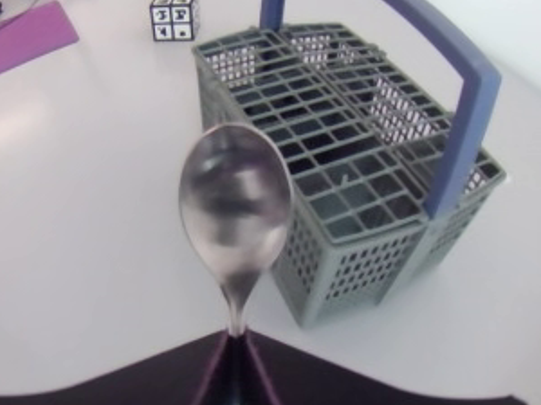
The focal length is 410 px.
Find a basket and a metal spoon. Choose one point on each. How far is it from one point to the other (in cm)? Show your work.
Basket: pixel (296, 80), depth: about 28.7 cm
Metal spoon: pixel (235, 197), depth: about 9.0 cm
Gap in the image plane: about 11.2 cm
Depth gap = 28.7 - 9.0 = 19.7 cm
Total distance = sqrt(gap in the image plane^2 + depth gap^2) = sqrt(11.2^2 + 19.7^2) = 22.7 cm
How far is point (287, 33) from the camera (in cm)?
32.8
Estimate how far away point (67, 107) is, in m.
0.46
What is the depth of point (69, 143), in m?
0.42
